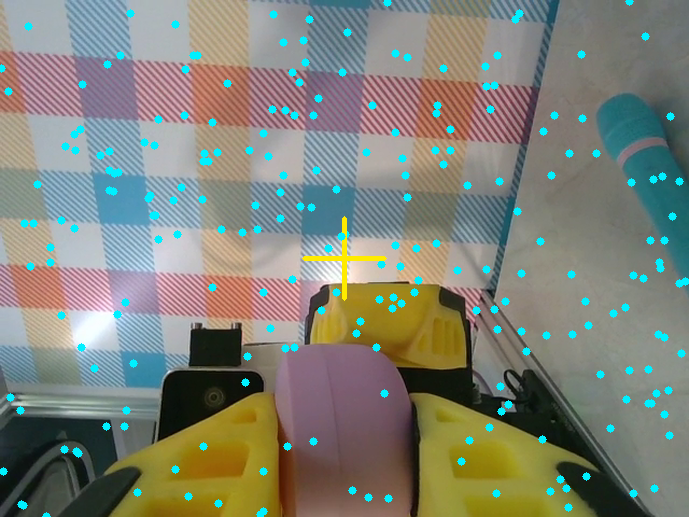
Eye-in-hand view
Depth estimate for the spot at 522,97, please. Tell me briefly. 657 millimetres, roughly.
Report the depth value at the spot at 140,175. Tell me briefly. Approximately 694 millimetres.
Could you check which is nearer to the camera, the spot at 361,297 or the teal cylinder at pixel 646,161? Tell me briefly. The closer one is the spot at 361,297.
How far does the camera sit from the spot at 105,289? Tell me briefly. 771 millimetres from the camera.
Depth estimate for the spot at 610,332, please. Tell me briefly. Its depth is about 428 millimetres.
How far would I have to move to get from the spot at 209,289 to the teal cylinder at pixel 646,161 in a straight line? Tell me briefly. Roughly 664 millimetres.
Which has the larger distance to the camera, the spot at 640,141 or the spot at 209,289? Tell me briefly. The spot at 209,289 is further.
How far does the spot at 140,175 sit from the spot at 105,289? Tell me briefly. Approximately 231 millimetres.
